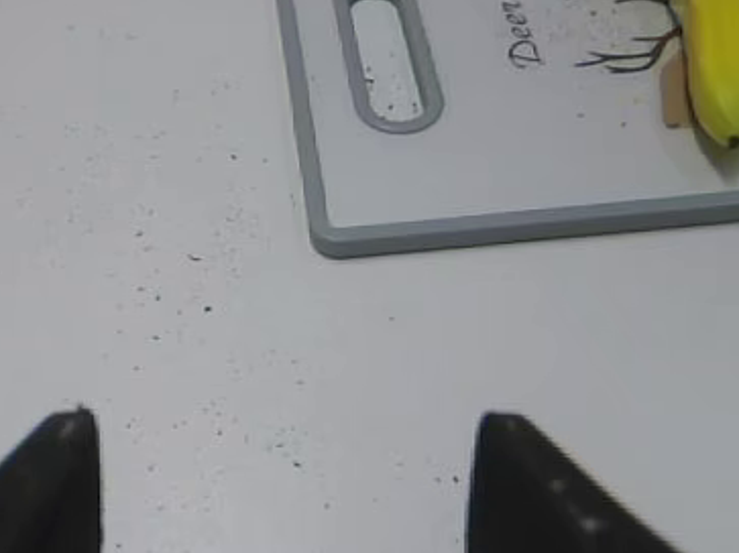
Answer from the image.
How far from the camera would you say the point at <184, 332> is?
It's about 387 millimetres away.
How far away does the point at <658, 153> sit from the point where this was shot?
Close to 440 millimetres.
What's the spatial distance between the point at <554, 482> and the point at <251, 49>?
I'd say 406 millimetres.
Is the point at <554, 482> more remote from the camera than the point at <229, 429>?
no
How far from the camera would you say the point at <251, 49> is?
479 millimetres from the camera.
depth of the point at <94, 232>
412 millimetres, roughly.
